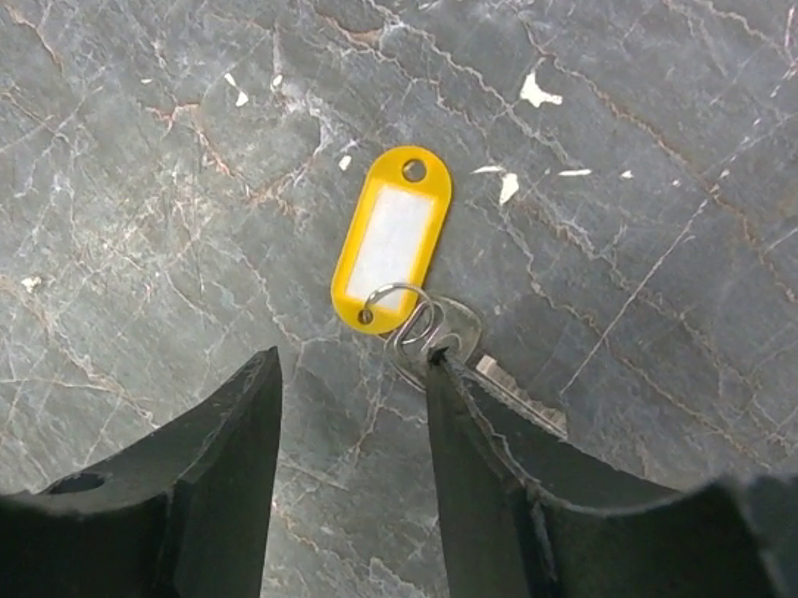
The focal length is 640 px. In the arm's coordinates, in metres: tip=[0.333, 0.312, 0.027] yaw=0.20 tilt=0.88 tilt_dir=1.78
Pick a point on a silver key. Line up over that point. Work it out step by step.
Silver key: at (460, 335)
Going straight down, the gripper lands at: (354, 355)
Error right in the picture ~ 0.027 m
Error up in the picture ~ 0.005 m
Picture right, in the arm's axes = (cos(yaw), sin(yaw)) = (cos(0.20), sin(0.20)) = (0.980, 0.199)
Picture up, in the arm's axes = (-sin(yaw), cos(yaw)) = (-0.199, 0.980)
Move = error right * picture right + error up * picture up = 0.027 * (0.980, 0.199) + 0.005 * (-0.199, 0.980) = (0.025, 0.010) m
New position = tip + move = (0.333, 0.312) + (0.025, 0.010) = (0.358, 0.322) m
Length of the move = sqrt(0.025**2 + 0.010**2) = 0.027 m
Lined up to begin with (within 0.02 m)? 0.027 >= 0.02, so no
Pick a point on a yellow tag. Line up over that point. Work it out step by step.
Yellow tag: at (391, 238)
Going straight down, the gripper lands at: (354, 355)
Error right in the picture ~ 0.009 m
Error up in the picture ~ 0.030 m
Picture right, in the arm's axes = (cos(yaw), sin(yaw)) = (cos(0.20), sin(0.20)) = (0.980, 0.199)
Picture up, in the arm's axes = (-sin(yaw), cos(yaw)) = (-0.199, 0.980)
Move = error right * picture right + error up * picture up = 0.009 * (0.980, 0.199) + 0.030 * (-0.199, 0.980) = (0.003, 0.031) m
New position = tip + move = (0.333, 0.312) + (0.003, 0.031) = (0.336, 0.343) m
Length of the move = sqrt(0.003**2 + 0.031**2) = 0.031 m
Lined up to begin with (within 0.02 m)? 0.031 >= 0.02, so no
